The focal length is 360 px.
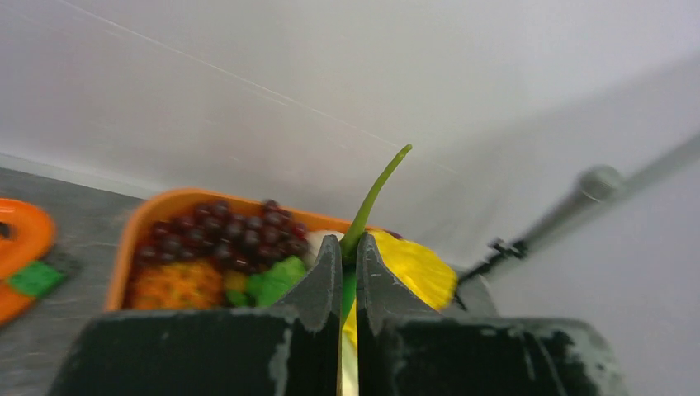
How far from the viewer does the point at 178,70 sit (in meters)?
0.427

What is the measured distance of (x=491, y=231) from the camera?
0.824 metres

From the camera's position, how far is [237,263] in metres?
0.380

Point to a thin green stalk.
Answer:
(376, 191)

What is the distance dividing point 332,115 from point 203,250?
0.841 feet

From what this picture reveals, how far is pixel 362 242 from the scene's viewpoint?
0.130 meters

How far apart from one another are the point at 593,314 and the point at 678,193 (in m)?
0.283

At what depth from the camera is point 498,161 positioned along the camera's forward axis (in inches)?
25.36

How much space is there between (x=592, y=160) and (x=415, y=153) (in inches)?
14.48

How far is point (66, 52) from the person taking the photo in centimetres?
39.2

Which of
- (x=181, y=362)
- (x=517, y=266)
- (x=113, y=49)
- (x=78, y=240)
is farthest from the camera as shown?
(x=517, y=266)

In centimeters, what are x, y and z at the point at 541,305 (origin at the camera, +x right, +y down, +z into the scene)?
(43.2, 24.9, 82.6)

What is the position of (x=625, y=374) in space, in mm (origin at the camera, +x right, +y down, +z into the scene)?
(508, 330, 665)

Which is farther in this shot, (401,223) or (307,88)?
(401,223)

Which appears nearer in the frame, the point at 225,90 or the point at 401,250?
the point at 401,250

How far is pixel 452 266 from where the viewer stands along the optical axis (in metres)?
0.880

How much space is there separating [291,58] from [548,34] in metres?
0.340

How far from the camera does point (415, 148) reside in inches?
23.12
